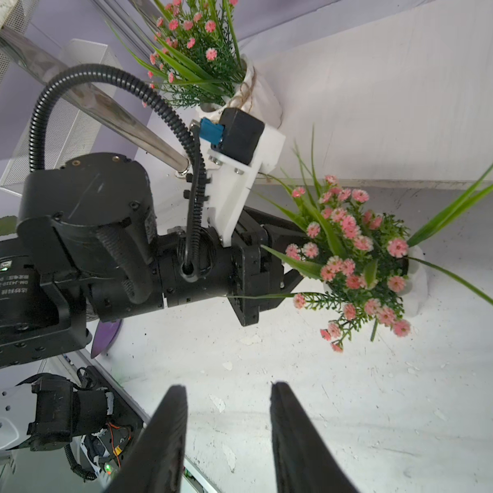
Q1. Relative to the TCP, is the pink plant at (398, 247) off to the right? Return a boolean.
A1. true

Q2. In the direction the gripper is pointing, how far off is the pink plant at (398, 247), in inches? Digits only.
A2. 3.5

